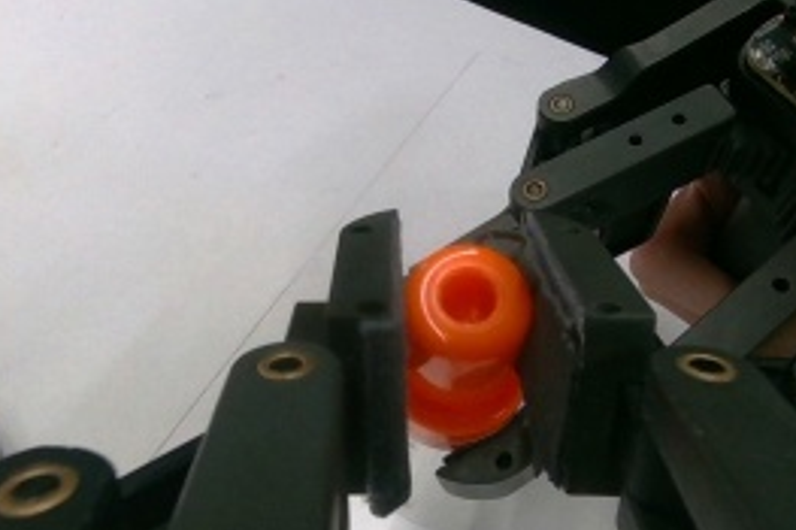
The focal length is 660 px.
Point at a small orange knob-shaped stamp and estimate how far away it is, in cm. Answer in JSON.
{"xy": [464, 286], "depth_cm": 10.5}
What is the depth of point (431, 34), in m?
0.383
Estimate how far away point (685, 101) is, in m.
0.137
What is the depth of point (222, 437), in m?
0.065
